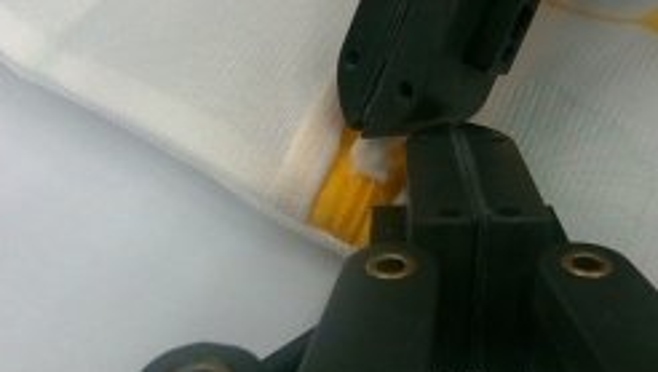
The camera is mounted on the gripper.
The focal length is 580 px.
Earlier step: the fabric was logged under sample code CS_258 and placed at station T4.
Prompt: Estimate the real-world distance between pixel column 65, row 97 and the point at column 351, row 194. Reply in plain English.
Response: Straight line: 3.1 inches.

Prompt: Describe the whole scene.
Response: A dark robotic gripper reaches in over a piece of white, finely textured fabric lying on a pale surface. Near the fabric's edge, between the gripper's jaws, there is a yellow-orange strip with a small white patch on it.

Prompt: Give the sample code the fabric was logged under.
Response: The fabric was logged under sample code CS_258.

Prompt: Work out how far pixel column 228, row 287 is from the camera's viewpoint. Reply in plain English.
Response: 4.5 inches.

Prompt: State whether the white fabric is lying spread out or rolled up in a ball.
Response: The white fabric is lying spread out.

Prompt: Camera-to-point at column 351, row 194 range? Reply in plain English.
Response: That's 4.0 inches.

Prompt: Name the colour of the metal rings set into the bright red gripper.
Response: Brassy gold, but the gripper is black.

